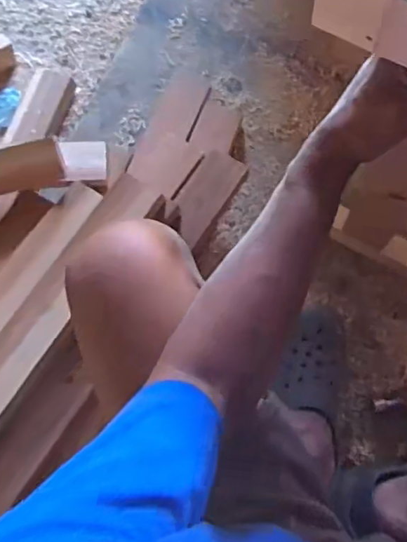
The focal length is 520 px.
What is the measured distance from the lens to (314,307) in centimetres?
78.2

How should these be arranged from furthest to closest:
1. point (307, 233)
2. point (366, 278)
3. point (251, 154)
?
point (251, 154), point (366, 278), point (307, 233)

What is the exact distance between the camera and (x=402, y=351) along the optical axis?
2.620ft

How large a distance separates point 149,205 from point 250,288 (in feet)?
1.15

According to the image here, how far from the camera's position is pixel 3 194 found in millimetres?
885

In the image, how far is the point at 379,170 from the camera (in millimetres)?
848

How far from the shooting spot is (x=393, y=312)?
801 millimetres

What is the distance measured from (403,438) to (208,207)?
450mm

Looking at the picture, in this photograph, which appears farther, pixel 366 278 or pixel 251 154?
pixel 251 154

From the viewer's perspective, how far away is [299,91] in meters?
0.90

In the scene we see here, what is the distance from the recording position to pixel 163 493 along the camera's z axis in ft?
1.08

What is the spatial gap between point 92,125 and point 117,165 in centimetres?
11.5

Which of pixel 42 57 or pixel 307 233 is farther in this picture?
pixel 42 57

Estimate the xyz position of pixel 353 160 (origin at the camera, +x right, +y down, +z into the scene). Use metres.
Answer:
(0.127, -0.094, 0.420)

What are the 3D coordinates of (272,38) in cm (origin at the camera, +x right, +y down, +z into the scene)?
(12.9, -43.7, 91.4)

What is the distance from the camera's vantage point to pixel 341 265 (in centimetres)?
80.2

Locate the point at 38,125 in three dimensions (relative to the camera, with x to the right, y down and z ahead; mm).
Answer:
(-278, -252, 896)

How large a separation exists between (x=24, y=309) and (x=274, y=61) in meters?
0.59

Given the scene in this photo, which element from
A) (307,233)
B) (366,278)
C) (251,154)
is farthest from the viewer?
(251,154)

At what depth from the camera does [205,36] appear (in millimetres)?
923

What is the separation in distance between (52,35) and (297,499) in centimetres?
87.9

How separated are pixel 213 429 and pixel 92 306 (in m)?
0.17
